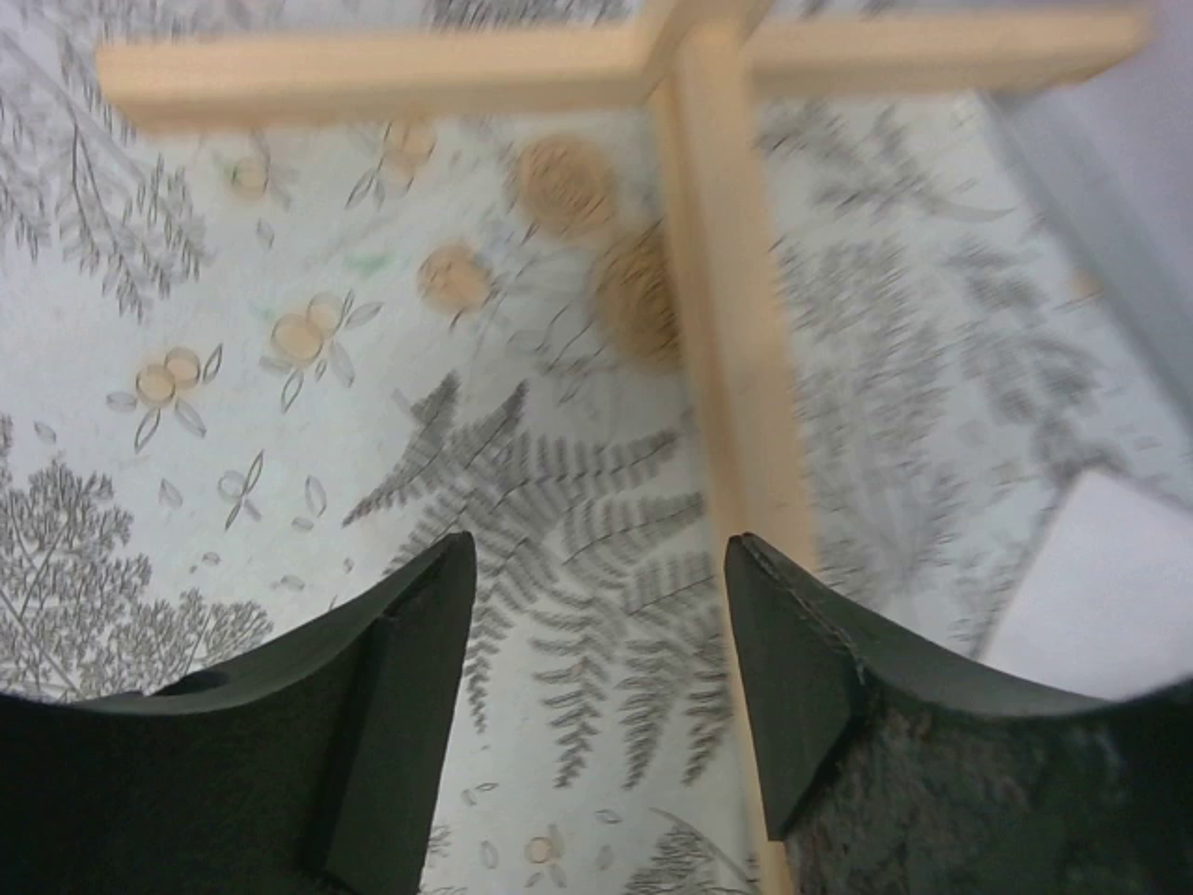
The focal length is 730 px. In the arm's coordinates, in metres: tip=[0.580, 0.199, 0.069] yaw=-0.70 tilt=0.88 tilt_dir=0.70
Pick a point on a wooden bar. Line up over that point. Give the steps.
Wooden bar: at (996, 47)
Where the gripper would land: (562, 521)
Offset right in the picture ≈ 0.124 m
Offset up in the picture ≈ 0.135 m
Picture right, in the arm's axes = (cos(yaw), sin(yaw)) = (cos(-0.70), sin(-0.70)) = (0.765, -0.644)
Picture up, in the arm's axes = (-sin(yaw), cos(yaw)) = (0.644, 0.765)
Move = offset right × picture right + offset up × picture up = 0.124 × (0.765, -0.644) + 0.135 × (0.644, 0.765) = (0.182, 0.023) m
Goal = tip + move = (0.580, 0.199) + (0.182, 0.023) = (0.762, 0.222) m
Distance to move = √(0.182² + 0.023²) = 0.183 m
Lined up before the move (within 0.02 m)? 0.183 ≥ 0.02, so no
